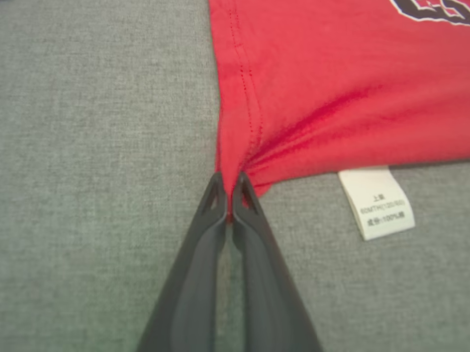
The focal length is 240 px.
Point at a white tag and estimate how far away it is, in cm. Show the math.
Pixel: (378, 203)
Edge pixels: (366, 168), (391, 234)
Apparent span = sqrt((391 - 366)**2 + (234 - 168)**2) = 71 px
Real span ~ 2.9 cm
Depth = focal length * real span / apparent span = 240 * 2.9 / 71 = 9.8 cm
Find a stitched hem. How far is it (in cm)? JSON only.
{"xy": [246, 84], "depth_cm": 11.8}
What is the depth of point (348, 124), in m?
0.113
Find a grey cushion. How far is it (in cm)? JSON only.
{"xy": [28, 169], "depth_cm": 9.3}
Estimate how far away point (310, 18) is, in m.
0.143
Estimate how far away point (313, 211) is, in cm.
9.8
